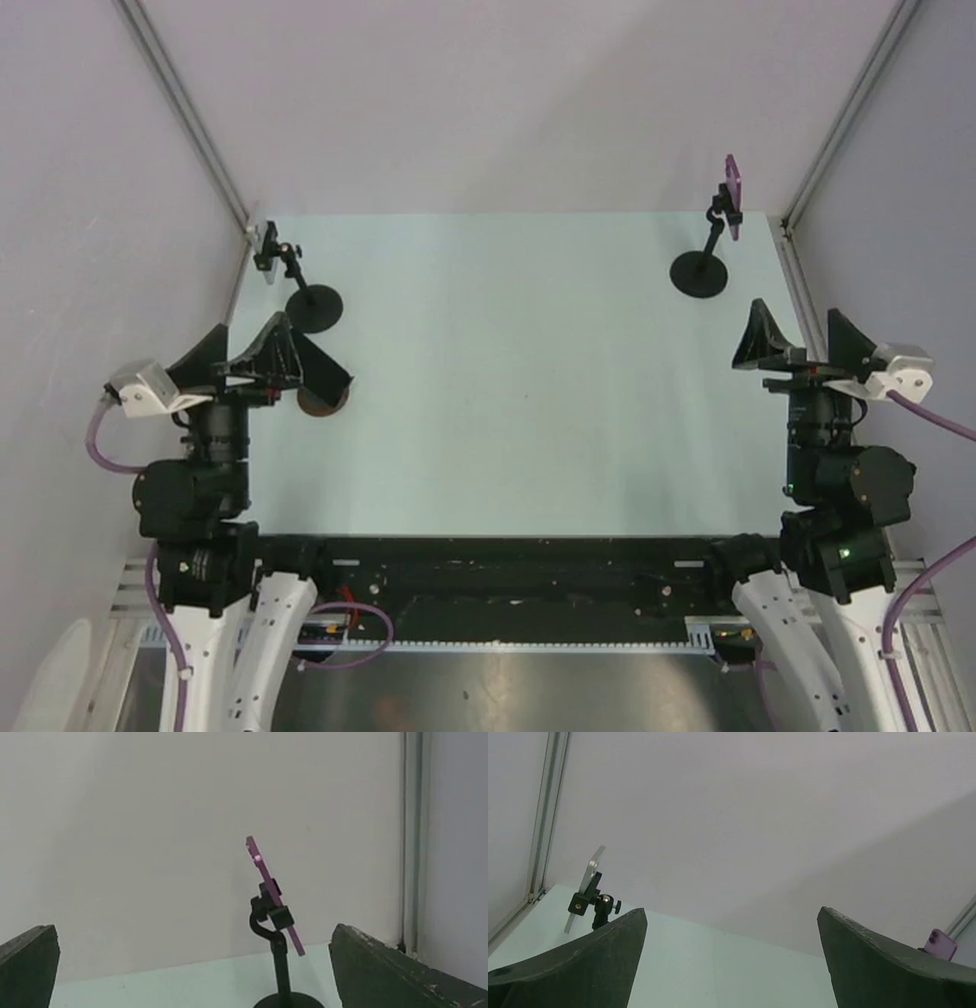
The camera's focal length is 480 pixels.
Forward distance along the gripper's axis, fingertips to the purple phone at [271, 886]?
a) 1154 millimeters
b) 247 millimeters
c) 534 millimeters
b
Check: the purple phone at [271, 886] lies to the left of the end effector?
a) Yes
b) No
b
